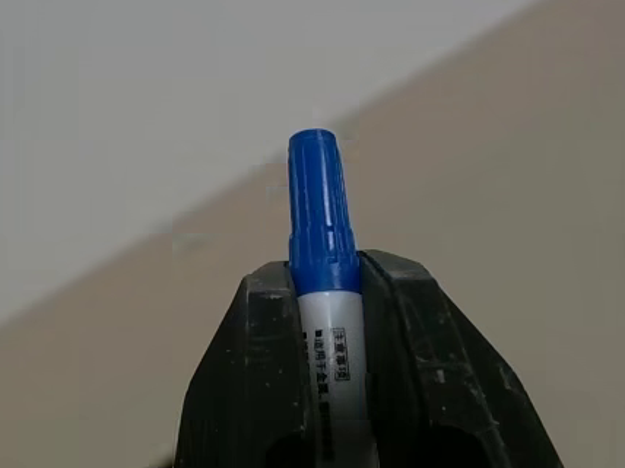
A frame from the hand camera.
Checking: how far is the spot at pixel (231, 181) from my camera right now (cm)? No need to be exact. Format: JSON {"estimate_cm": 52}
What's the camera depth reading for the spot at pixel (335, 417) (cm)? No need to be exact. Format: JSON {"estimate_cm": 8}
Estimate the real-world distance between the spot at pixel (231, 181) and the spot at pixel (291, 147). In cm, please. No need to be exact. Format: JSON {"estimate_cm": 42}
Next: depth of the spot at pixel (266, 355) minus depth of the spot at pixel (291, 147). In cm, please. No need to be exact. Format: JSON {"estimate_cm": -5}
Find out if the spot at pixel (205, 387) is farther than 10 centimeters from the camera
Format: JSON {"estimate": false}
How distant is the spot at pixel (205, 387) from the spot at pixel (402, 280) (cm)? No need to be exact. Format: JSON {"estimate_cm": 3}
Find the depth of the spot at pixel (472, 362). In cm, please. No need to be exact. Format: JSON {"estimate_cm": 7}
